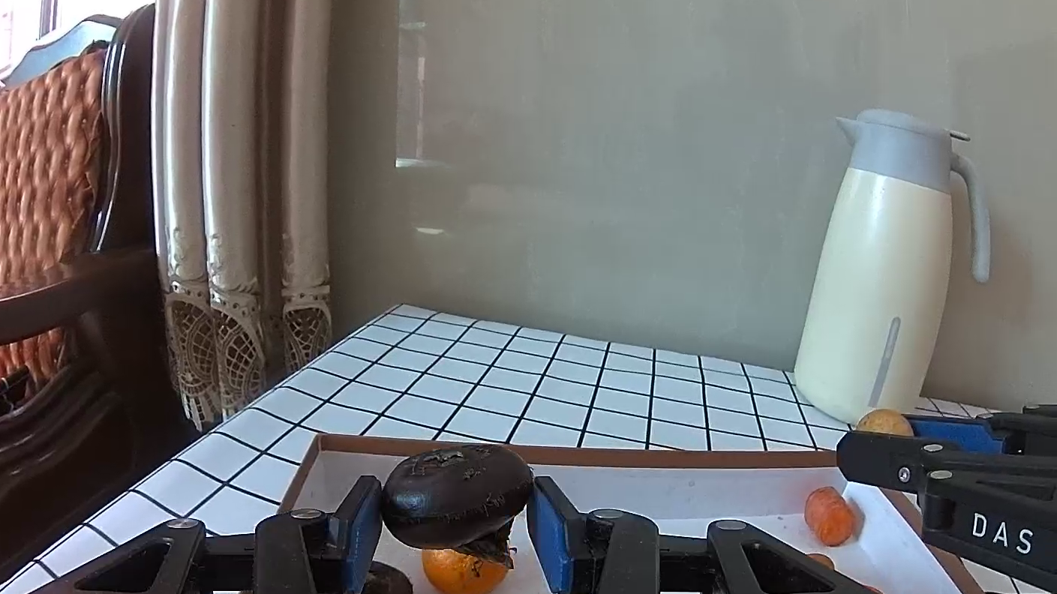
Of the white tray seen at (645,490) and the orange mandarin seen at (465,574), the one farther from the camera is the white tray.
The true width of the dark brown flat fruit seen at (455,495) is 3.4 centimetres.
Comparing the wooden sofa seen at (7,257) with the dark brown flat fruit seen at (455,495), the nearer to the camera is the dark brown flat fruit.
